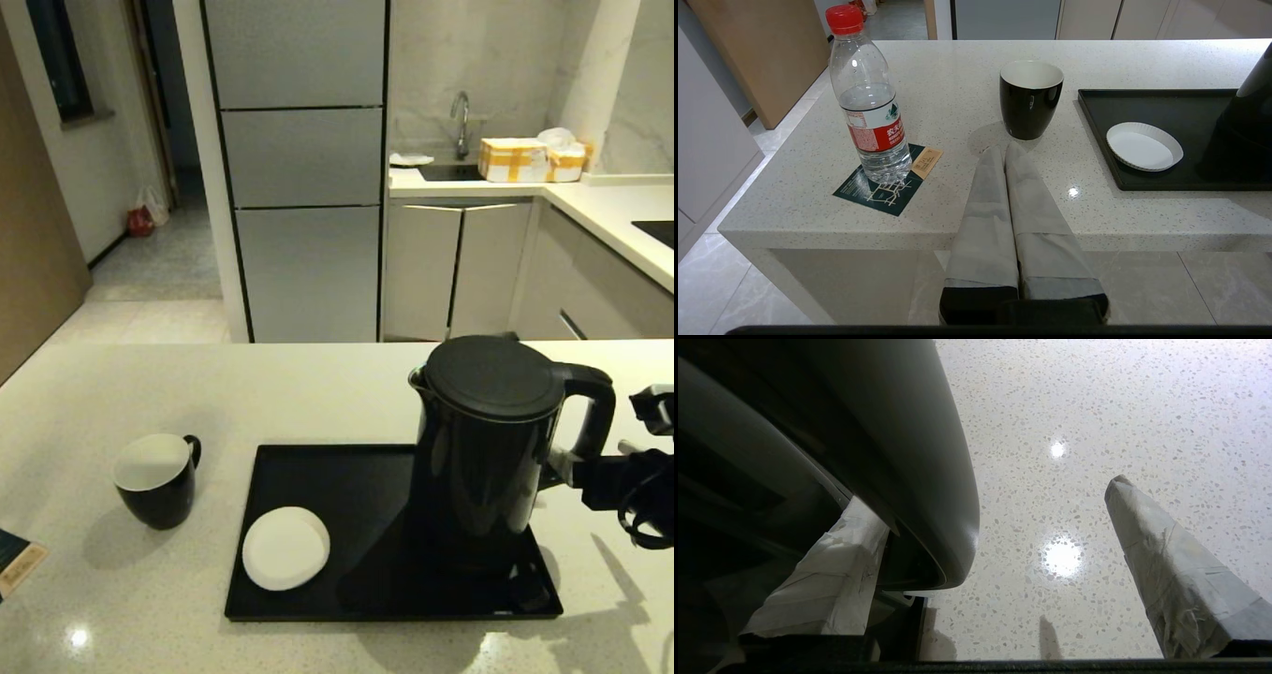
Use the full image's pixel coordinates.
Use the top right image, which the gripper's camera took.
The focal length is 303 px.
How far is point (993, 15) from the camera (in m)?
1.827
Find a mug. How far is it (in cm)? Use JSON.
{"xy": [1030, 99], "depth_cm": 41.6}
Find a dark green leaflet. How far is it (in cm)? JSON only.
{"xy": [882, 193], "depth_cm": 39.7}
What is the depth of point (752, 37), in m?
1.856
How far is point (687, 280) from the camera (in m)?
1.230
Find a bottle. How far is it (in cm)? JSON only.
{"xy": [870, 102], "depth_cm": 32.1}
